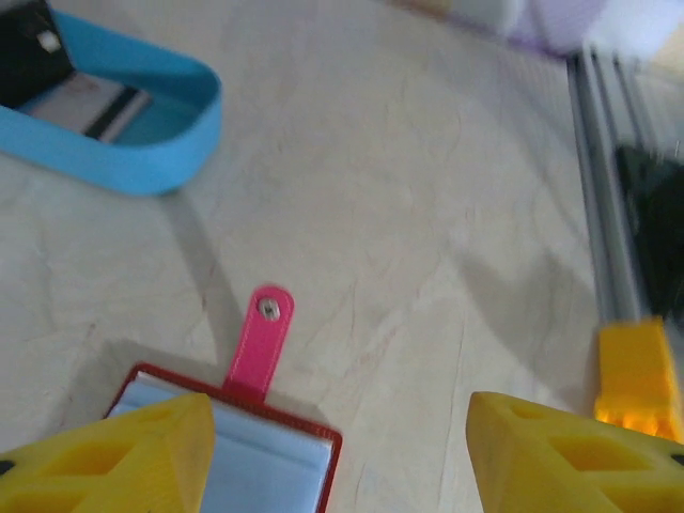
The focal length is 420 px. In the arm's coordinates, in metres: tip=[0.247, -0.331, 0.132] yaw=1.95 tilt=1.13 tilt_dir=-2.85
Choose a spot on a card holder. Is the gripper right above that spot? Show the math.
Card holder: at (267, 460)
Where the gripper would land: (293, 496)
Gap right in the image ≈ -0.012 m
Gap up in the image ≈ 0.013 m
Image right, in the arm's axes = (cos(yaw), sin(yaw)) = (cos(1.95), sin(1.95)) = (-0.370, 0.929)
Image up, in the arm's axes = (-sin(yaw), cos(yaw)) = (-0.929, -0.370)
Move = gap right × image right + gap up × image up = -0.012 × (-0.370, 0.929) + 0.013 × (-0.929, -0.370) = (-0.008, -0.016) m
Target = tip + move = (0.247, -0.331) + (-0.008, -0.016) = (0.239, -0.347) m
Distance to move = √((-0.008)² + (-0.016)²) = 0.018 m
Lined up (within 0.02 m)? 0.018 < 0.02, so yes
